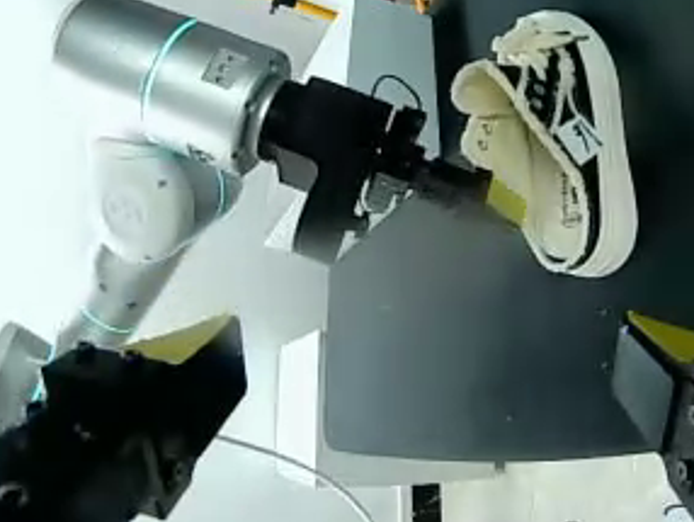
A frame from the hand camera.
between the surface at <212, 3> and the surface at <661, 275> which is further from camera The surface at <212, 3>
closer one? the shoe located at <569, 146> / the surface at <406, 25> The shoe located at <569, 146>
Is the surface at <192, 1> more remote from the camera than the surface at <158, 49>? Yes
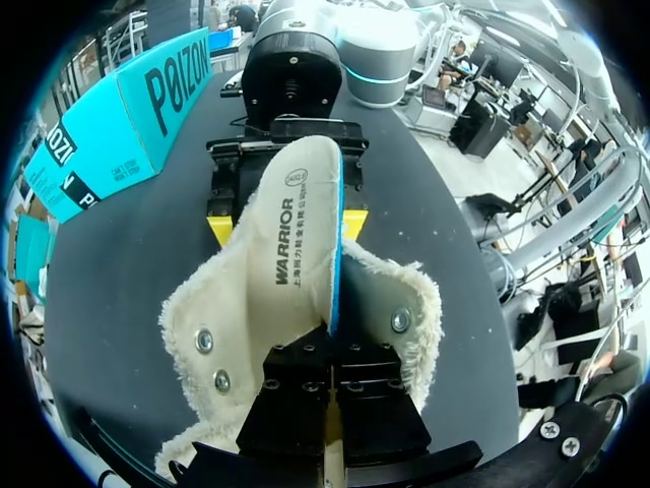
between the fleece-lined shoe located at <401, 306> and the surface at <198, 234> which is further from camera The surface at <198, 234>
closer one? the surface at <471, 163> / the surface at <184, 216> The surface at <184, 216>
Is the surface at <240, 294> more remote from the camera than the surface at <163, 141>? No
